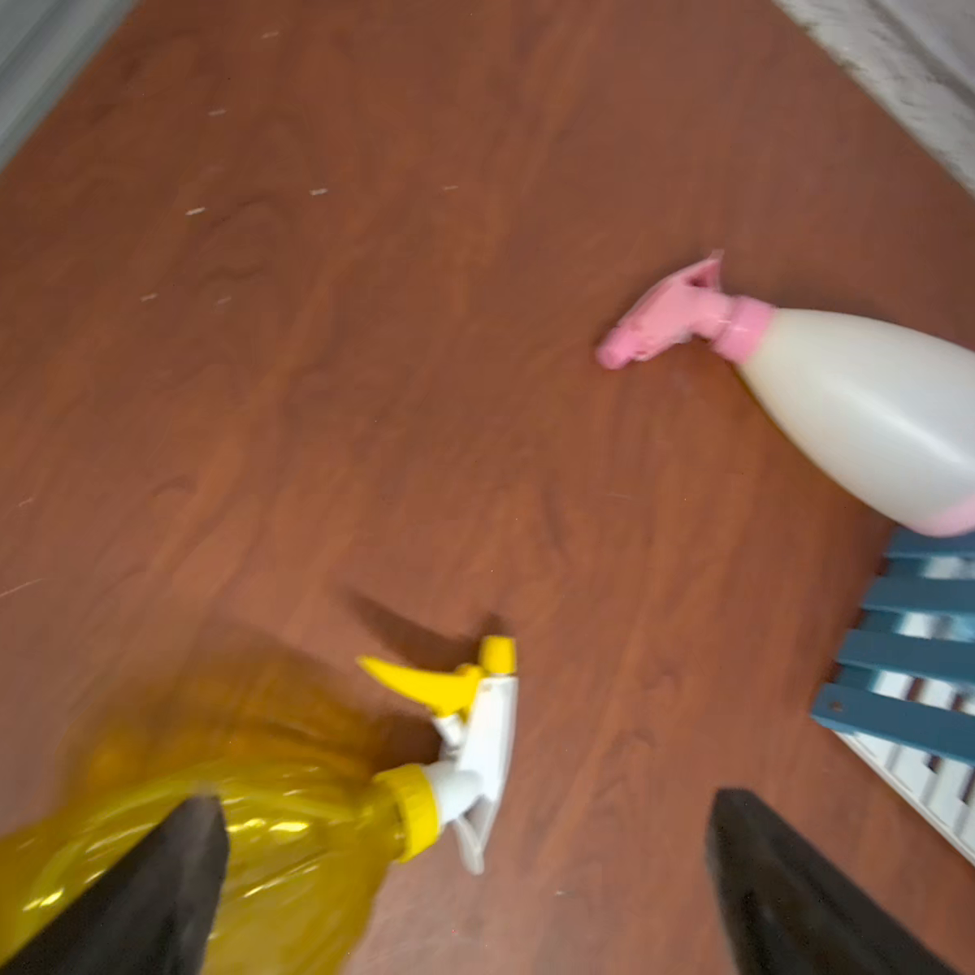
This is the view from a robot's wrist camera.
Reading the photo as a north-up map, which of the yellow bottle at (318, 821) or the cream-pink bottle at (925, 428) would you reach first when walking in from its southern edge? the yellow bottle
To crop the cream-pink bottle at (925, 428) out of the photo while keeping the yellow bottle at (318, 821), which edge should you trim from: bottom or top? top
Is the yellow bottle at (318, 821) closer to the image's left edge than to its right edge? yes
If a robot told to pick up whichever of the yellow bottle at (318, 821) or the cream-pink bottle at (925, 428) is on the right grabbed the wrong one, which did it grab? the yellow bottle
